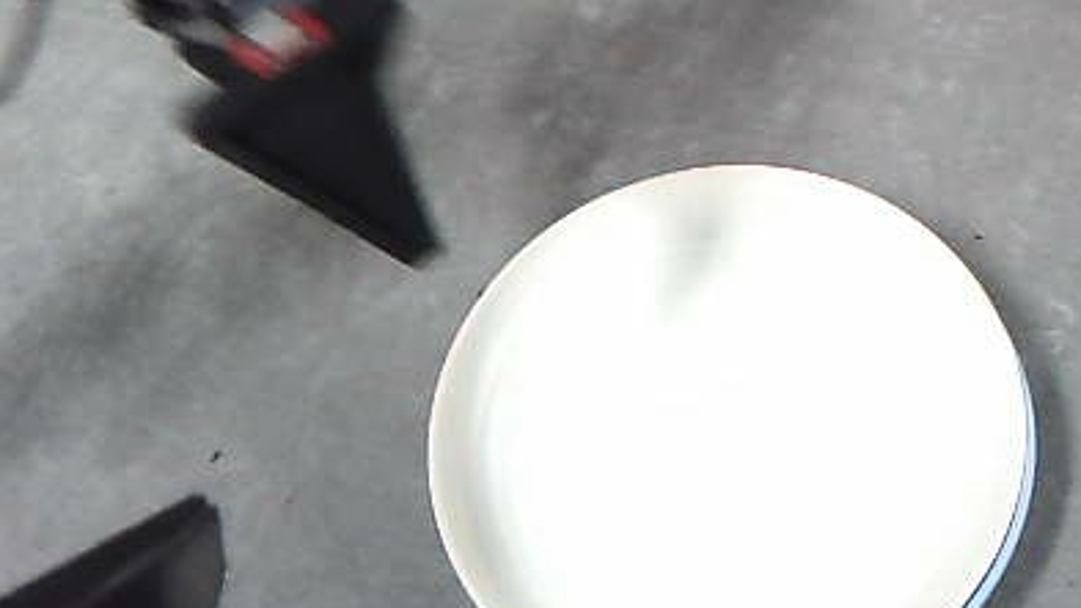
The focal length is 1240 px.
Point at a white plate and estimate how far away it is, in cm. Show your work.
Pixel: (733, 436)
Edges: (430, 456), (1029, 436)
Span in the image = √((1029 - 430)² + (456 - 436)²) = 599 px
Real span ≈ 20.8 cm
Depth = focal length · real span / span in the image = 1240 · 20.8 / 599 = 43.1 cm
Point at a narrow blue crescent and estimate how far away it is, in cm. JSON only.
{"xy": [1019, 526], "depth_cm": 38.7}
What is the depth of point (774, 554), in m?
0.415
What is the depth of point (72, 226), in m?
0.588
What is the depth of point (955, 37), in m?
0.542
